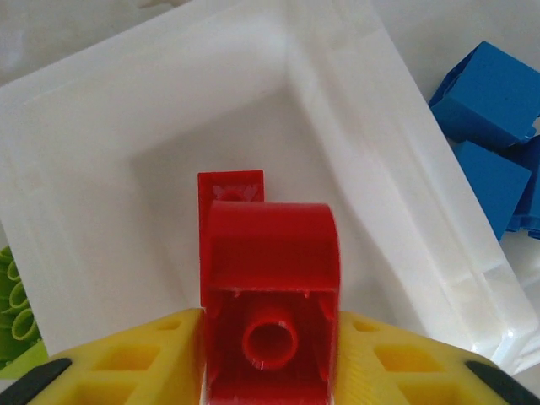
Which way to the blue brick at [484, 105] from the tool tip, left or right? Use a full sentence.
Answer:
Horizontally, the blue brick at [484, 105] is offset from the gripper to the right.
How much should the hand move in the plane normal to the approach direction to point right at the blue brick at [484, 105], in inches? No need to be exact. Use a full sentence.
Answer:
It's 4 in to the right and 2 in up in the gripper's frame.
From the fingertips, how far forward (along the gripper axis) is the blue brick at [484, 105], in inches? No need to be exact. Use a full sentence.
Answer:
Depth-wise, along the approach, the blue brick at [484, 105] lies in front of the fingers by 3 in.
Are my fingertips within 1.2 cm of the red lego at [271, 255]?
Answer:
nope
